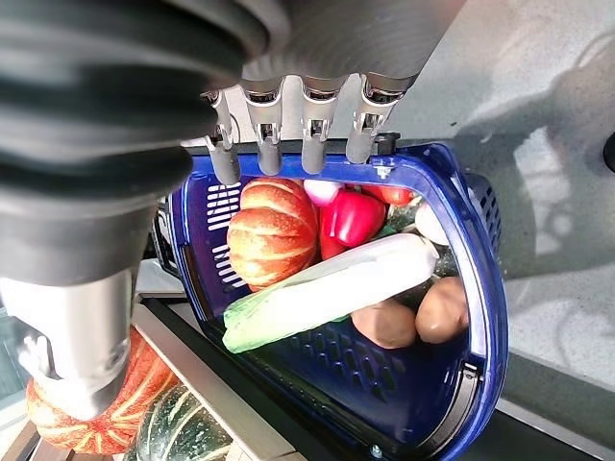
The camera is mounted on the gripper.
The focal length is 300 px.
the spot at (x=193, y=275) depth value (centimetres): 56.4
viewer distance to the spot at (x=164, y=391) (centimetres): 48.1
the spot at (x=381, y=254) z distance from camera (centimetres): 41.6
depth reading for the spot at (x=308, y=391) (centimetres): 39.9
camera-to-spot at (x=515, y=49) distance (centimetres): 47.2
